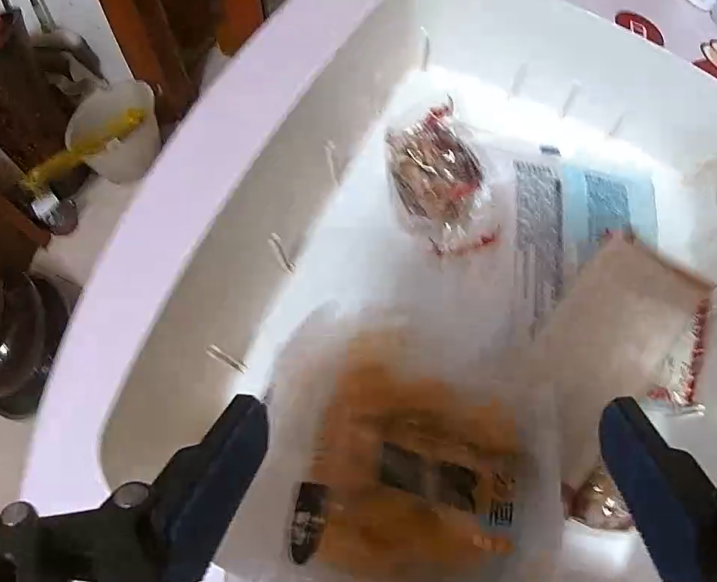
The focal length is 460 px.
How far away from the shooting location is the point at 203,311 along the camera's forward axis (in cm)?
17.8

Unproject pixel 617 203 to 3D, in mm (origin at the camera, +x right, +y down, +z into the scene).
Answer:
(146, -50, 228)

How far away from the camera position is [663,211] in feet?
0.846

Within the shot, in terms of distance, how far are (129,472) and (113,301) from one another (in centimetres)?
13.1

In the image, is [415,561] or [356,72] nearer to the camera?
[415,561]

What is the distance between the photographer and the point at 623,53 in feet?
0.709

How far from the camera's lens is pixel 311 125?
0.666 ft

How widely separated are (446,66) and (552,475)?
267 mm

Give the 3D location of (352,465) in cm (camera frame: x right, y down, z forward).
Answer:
(-0.3, 5.9, 14.7)

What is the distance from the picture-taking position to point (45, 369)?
2.763ft

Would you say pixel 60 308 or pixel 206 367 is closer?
pixel 206 367

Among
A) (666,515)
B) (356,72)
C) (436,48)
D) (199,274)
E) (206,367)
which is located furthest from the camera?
(436,48)

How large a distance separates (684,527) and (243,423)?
0.092 metres

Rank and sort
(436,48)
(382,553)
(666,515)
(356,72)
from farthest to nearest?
(436,48), (356,72), (382,553), (666,515)

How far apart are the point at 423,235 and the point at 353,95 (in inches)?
3.42

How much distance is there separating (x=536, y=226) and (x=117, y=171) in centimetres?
116.9

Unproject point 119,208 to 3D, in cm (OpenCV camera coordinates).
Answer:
(-66.2, -21.7, 112.5)

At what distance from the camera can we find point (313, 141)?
0.213m

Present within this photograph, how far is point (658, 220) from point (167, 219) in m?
0.315

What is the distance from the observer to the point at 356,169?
26.9cm

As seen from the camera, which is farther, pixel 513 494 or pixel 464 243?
pixel 464 243

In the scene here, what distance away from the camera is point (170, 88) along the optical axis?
1.095 m

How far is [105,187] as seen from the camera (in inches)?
45.11
